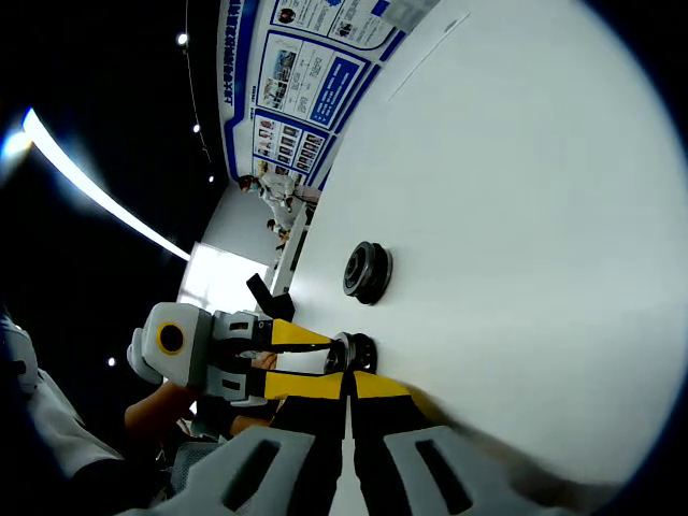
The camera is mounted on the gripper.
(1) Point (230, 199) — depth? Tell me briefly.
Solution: 4101 millimeters, roughly.
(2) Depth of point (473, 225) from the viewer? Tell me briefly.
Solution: About 91 millimeters from the camera.
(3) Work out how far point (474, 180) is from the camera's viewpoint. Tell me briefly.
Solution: 97 millimeters from the camera.
